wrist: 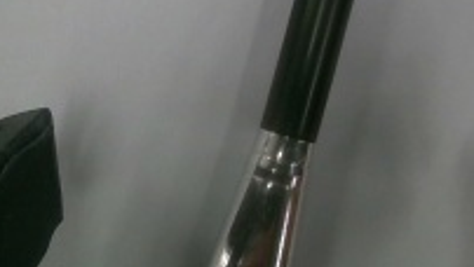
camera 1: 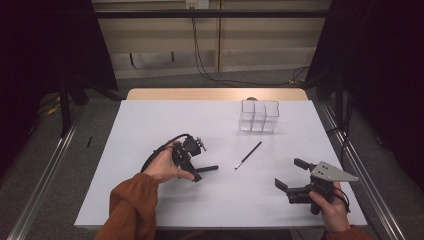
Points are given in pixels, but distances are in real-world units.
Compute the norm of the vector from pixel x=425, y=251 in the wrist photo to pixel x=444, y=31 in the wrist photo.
5.1cm.
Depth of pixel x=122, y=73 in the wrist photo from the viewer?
10.9cm.
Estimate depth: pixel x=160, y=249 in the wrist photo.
11.3cm.
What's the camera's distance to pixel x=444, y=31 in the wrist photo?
11.6cm.
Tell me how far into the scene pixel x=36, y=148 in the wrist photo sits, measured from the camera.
8.1cm.
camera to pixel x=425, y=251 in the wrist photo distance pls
12.0cm.
